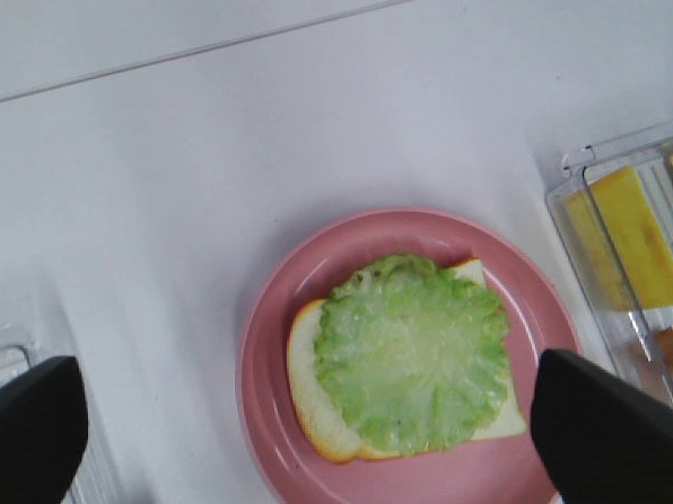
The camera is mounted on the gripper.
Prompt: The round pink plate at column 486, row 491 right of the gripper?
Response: yes

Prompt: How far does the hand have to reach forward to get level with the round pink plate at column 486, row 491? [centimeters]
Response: About 16.3 centimeters along the axis.

